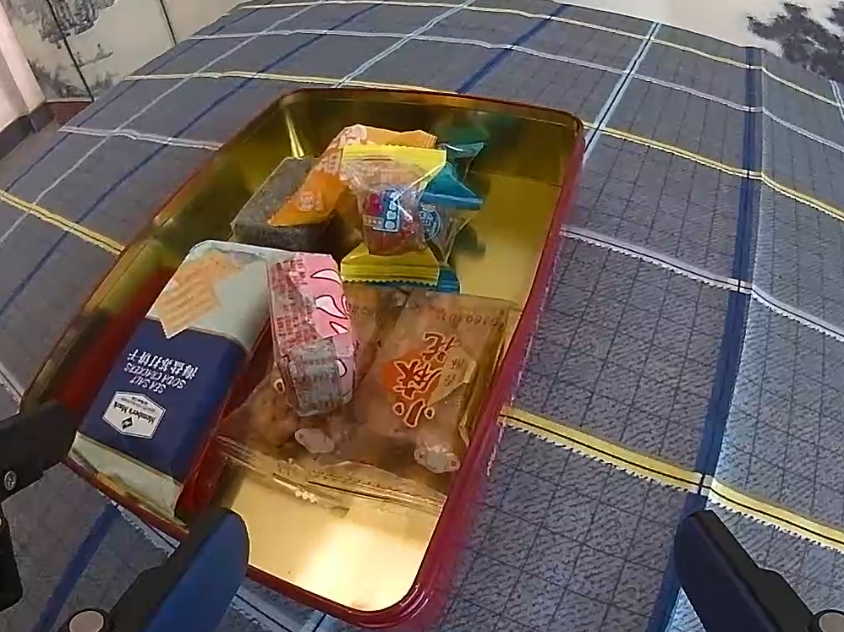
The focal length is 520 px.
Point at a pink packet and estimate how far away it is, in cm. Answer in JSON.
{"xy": [309, 307], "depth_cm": 16.3}
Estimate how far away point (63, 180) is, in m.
0.344
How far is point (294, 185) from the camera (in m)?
0.244
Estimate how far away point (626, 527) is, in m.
0.171
